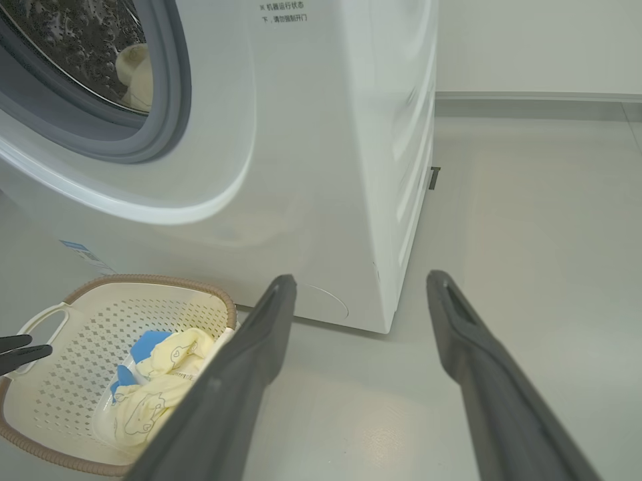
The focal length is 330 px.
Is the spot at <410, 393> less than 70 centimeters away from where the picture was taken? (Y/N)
Y
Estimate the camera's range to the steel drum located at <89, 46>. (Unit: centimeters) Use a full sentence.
Looking through the camera, the steel drum located at <89, 46> is about 46.9 centimeters away.
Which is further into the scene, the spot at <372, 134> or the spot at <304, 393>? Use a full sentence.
Comparing the spot at <304, 393> and the spot at <372, 134>, the more distant object is the spot at <304, 393>.
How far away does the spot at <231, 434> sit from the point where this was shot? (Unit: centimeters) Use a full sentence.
From the lens, the spot at <231, 434> is about 6.4 centimeters away.
